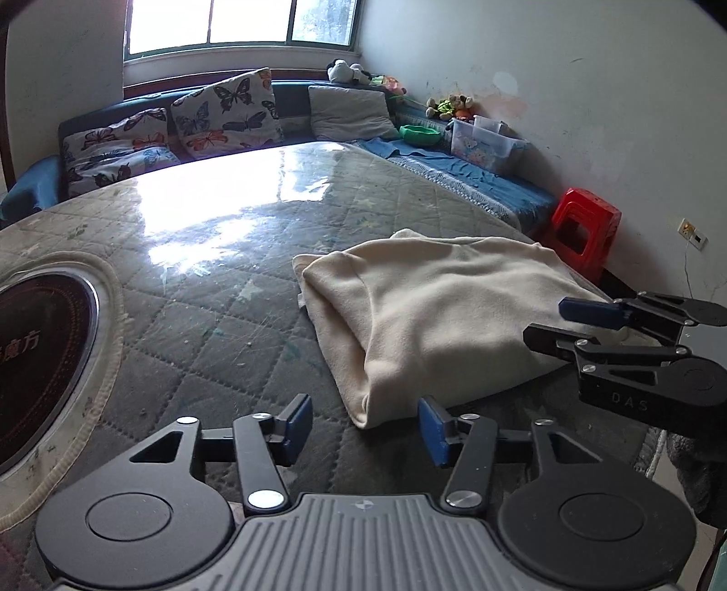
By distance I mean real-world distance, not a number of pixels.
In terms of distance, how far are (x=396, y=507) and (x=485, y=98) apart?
252.3 centimetres

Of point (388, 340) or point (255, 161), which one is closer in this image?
point (388, 340)

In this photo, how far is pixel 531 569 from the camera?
0.123 ft

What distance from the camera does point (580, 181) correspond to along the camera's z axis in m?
1.640

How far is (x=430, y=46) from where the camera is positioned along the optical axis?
2.119m

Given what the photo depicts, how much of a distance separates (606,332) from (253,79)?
213.5cm

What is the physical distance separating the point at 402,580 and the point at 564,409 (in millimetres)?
209

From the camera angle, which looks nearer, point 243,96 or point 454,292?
point 454,292

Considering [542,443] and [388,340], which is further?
[388,340]

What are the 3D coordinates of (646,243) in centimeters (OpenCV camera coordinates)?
(157.7, -32.8, 139.5)

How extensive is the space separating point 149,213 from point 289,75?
2611 mm

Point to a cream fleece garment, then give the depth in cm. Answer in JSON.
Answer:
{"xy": [436, 318], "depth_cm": 21.1}

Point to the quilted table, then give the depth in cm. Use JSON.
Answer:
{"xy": [218, 318], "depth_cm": 22.7}

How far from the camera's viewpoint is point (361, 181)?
1.623 feet

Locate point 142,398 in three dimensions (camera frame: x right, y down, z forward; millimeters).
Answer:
(-132, 59, 165)

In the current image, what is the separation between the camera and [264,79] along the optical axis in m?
1.704

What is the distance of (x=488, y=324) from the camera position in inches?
8.54

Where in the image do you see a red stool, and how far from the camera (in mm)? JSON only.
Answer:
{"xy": [584, 226], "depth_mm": 1486}

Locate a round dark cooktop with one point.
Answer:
(40, 355)

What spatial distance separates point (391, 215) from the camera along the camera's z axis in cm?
41.1

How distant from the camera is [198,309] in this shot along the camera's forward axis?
232 millimetres
